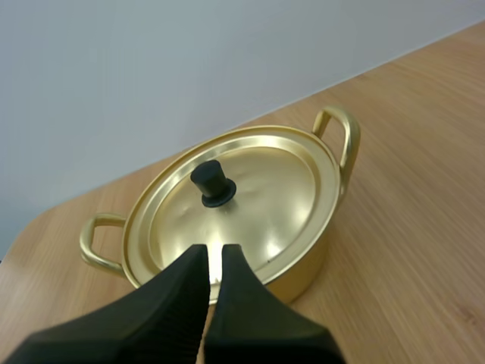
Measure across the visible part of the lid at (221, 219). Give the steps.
True span ≈ 15.9 cm
Opposite edges: (124, 268), (336, 163)
Apparent span = √((336 − 124)² + (268 − 163)²) = 237 px
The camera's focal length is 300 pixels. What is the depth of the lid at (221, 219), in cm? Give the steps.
Depth = focal length × true span / apparent span = 300 × 15.9 / 237 = 20.1 cm
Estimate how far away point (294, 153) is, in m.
0.24
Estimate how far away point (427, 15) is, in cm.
38.7
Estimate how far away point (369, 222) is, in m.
0.24
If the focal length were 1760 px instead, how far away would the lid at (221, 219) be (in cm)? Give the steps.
Depth = focal length × true span / apparent span = 1760 × 15.9 / 237 = 118.1 cm
